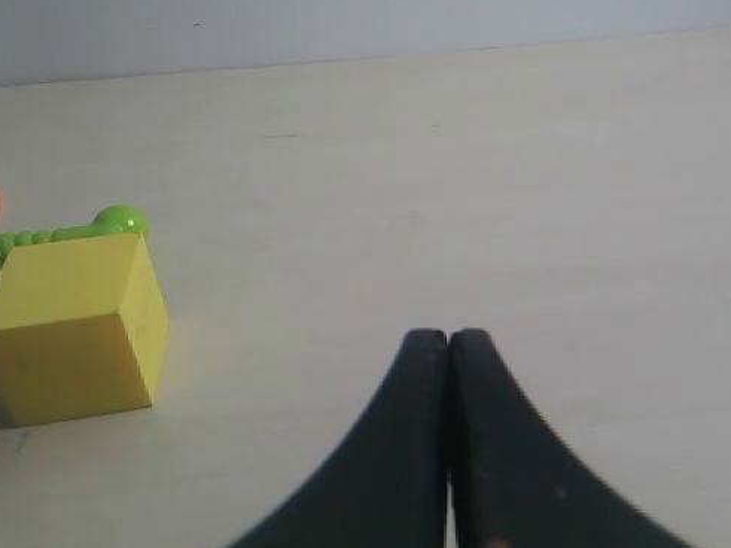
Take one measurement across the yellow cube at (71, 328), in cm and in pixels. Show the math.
Actual span ≈ 8.2 cm
Endpoints: (58, 244), (85, 416)
Span in pixels = √((85 - 58)² + (416 - 244)²) = 174 px
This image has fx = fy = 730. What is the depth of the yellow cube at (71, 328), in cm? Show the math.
Distance = focal length × actual span / span in pixels = 730 × 8.2 / 174 = 34.4 cm
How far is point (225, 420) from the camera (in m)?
0.339
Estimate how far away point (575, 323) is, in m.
0.384
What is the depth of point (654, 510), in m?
0.294
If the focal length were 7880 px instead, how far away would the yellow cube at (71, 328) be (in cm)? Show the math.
Distance = focal length × actual span / span in pixels = 7880 × 8.2 / 174 = 371.4 cm
